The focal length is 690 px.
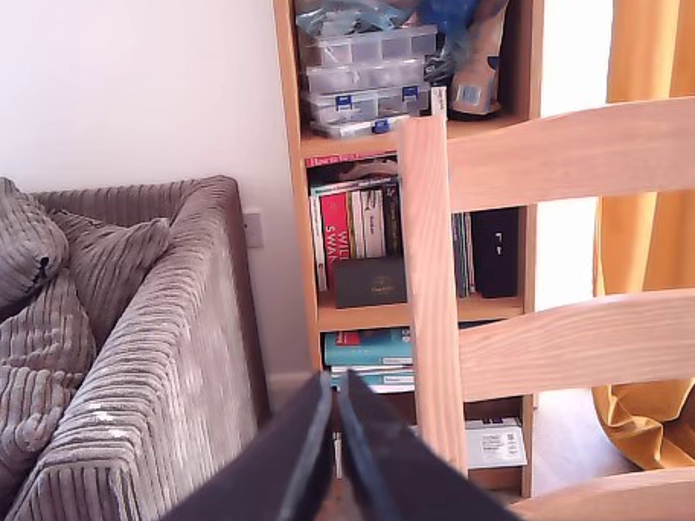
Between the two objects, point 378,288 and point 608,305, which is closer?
point 608,305

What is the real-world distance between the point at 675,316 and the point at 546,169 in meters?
0.156

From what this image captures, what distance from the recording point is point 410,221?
0.491 m

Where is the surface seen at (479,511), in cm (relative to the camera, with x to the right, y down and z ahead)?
(1.5, 2.9, 8.4)

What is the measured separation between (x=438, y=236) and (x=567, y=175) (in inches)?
3.96

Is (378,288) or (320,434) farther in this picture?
(378,288)

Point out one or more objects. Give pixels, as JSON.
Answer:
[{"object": "sofa", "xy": [25, 370]}]

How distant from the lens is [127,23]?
1.491 meters

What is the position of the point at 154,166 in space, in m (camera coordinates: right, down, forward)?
(-0.460, -0.224, 1.616)

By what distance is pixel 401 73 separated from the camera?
53.60 inches

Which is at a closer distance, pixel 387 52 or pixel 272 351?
pixel 387 52

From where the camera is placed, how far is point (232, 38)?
4.969 feet

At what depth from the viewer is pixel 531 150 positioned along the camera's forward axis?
48.8cm

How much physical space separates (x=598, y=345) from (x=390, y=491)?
0.480m

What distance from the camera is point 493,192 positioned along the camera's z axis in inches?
19.57

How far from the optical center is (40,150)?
5.210 ft

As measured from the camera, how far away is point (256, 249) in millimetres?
1710

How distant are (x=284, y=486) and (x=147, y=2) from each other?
1571mm
